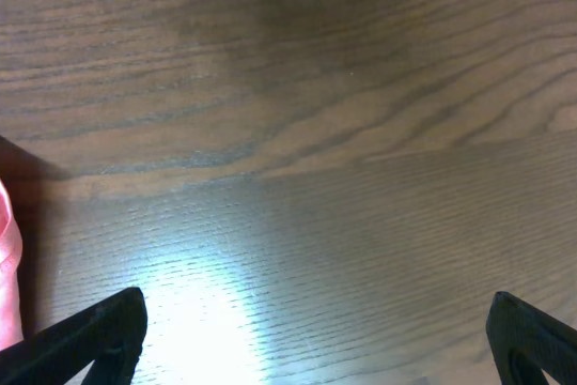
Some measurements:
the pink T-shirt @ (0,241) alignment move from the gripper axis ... left 179 mm, down 35 mm
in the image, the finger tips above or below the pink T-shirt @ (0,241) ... below
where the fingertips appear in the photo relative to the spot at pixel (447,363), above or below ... above
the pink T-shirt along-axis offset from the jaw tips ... 92 mm
